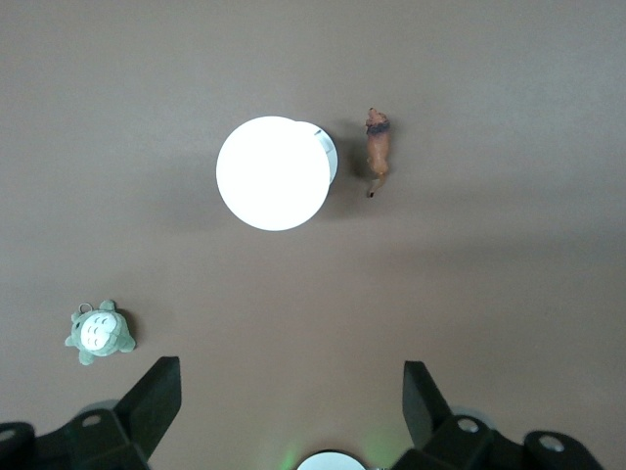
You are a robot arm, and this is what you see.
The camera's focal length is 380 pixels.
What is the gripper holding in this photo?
Nothing
Determine whether the grey-green plush at pixel column 100, row 333 is positioned at a distance of less than 110 cm from the camera. (Y/N)
Y.
Can you tell how far point column 526, row 320 is from the camera?
64 cm.
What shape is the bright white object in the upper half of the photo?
Round
Determine whether the larger white disc at pixel column 272, row 173 is located at a distance greater than 17 cm from the camera. (Y/N)
Y.
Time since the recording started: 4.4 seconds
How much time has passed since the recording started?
4.4 seconds
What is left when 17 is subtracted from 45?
Subtracting 17 from 45 leaves 28.
what's the real distance the larger white disc at pixel column 272, row 173 to the grey-green plush at pixel column 100, row 333
45 cm.
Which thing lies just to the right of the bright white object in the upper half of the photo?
A brown animal figurine
